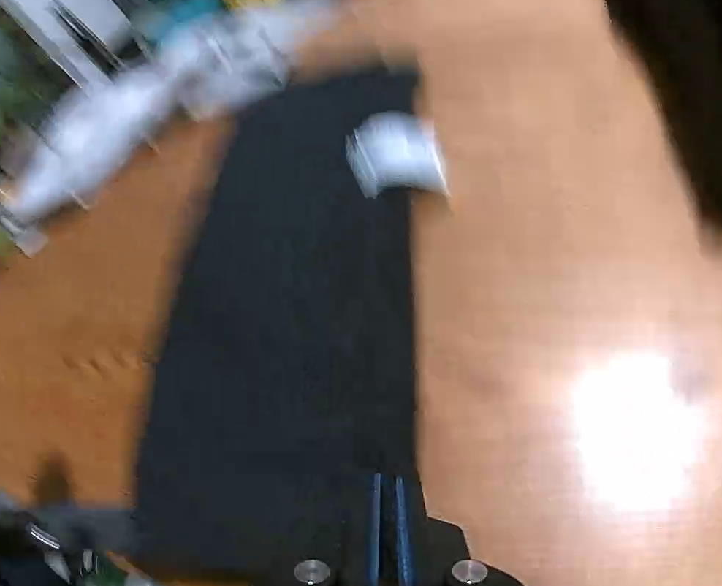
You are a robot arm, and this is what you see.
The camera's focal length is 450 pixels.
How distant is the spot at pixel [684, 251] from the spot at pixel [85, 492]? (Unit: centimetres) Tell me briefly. Close to 38 cm.
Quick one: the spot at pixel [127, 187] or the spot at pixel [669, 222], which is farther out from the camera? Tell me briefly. Looks like the spot at pixel [127, 187].
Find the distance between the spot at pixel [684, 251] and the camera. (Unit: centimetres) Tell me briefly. Approximately 17 cm.
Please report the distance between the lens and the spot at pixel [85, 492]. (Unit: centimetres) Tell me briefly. The camera is 25 cm from the spot at pixel [85, 492].
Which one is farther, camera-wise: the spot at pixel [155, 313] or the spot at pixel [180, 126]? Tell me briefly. The spot at pixel [180, 126] sits farther back.
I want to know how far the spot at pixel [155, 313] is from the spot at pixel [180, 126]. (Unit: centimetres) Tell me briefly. About 27 cm.
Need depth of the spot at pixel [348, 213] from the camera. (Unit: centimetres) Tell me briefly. Maybe 25 cm.
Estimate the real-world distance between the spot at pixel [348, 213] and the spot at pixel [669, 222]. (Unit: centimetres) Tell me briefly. About 17 cm.
